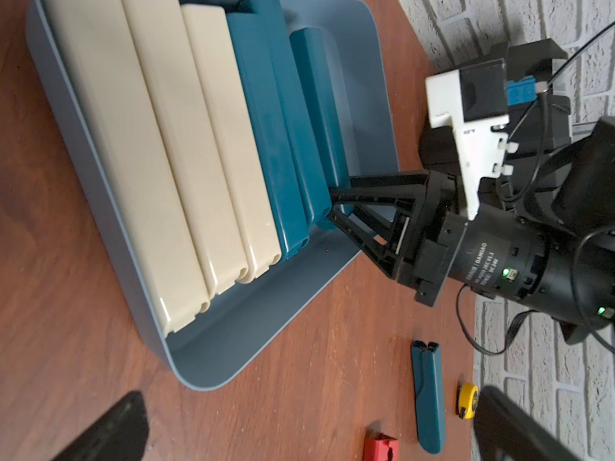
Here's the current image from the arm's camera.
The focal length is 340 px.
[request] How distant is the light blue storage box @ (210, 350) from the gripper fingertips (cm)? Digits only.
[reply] 11
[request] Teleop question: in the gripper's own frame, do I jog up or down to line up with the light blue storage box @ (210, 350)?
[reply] down
